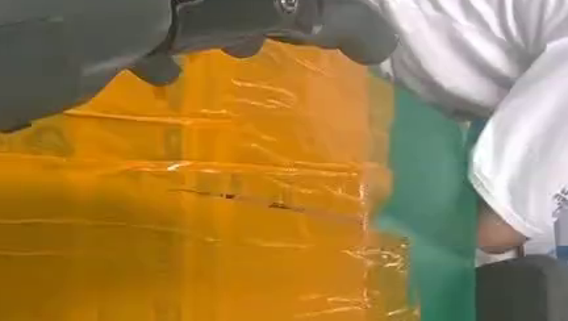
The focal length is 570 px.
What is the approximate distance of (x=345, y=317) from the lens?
18.38 inches

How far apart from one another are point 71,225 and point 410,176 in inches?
17.29

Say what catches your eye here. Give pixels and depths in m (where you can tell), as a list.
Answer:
- white shirt [560, 59]
- yellow plastic sheet [141, 282]: 0.284 m

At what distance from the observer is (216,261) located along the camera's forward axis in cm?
33.5

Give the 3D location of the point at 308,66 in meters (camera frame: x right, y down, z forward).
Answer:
(0.019, -0.072, 0.447)

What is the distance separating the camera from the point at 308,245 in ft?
1.40

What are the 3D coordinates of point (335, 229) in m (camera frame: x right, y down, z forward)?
(0.043, 0.058, 0.464)

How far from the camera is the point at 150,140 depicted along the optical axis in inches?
11.83

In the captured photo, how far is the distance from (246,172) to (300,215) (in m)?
0.07

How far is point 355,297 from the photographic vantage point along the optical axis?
48.6 centimetres

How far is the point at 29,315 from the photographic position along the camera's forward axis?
232 mm

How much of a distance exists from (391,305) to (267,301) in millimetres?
222

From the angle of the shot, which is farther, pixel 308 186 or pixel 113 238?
pixel 308 186

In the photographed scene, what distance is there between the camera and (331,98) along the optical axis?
0.48 meters

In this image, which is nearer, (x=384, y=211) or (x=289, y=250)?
(x=289, y=250)

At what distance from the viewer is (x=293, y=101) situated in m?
0.43

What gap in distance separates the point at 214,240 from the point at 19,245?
125 mm

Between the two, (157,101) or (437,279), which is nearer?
(157,101)
